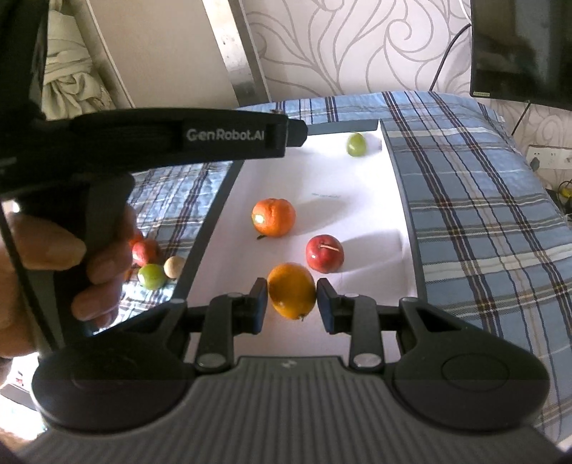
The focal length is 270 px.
Taking horizontal pixel position as a number rising toward the right, does the orange fruit at (290, 282) score higher than the green fruit at (152, 276)? Return JSON.

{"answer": "yes"}

When the green fruit at (152, 276) is pulled away from the red fruit at (324, 252), which side of the green fruit at (152, 276) goes last, left or right? Return JSON.

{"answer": "right"}

If depth keying removed only the more distant of the green fruit at (152, 276) and the orange fruit at (290, 282), would the orange fruit at (290, 282) stay in the picture? Return JSON.

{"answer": "yes"}

